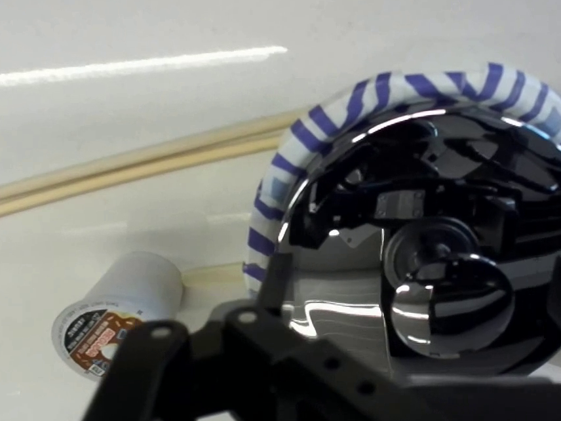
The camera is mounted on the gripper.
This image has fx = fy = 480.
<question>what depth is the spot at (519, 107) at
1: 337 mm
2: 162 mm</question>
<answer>2</answer>
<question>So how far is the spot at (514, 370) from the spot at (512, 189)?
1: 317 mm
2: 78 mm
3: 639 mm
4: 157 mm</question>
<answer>2</answer>
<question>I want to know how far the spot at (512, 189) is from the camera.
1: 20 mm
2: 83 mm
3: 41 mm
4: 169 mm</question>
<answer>4</answer>
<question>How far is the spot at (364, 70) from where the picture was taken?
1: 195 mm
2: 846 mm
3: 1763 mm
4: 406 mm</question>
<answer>1</answer>
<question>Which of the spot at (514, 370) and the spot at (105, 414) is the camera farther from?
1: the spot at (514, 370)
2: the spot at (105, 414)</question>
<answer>1</answer>
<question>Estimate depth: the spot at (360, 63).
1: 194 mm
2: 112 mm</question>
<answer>1</answer>
